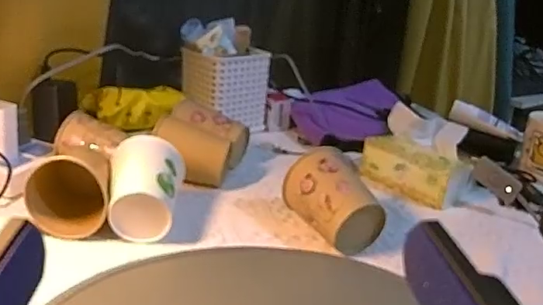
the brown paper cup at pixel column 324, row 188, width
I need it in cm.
5.8
